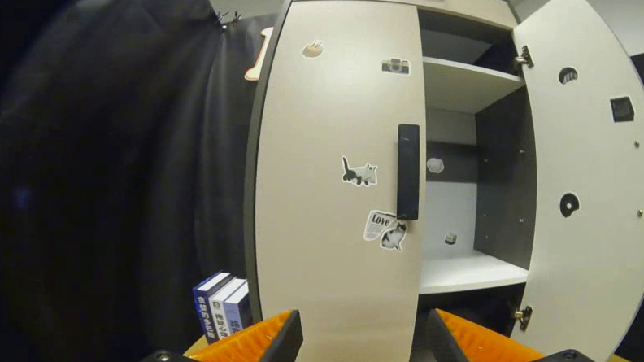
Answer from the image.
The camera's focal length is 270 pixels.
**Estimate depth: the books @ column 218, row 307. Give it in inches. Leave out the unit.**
17.0

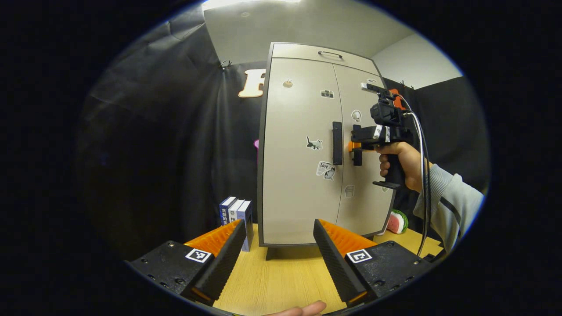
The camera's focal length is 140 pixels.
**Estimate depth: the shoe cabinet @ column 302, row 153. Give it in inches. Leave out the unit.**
16.0

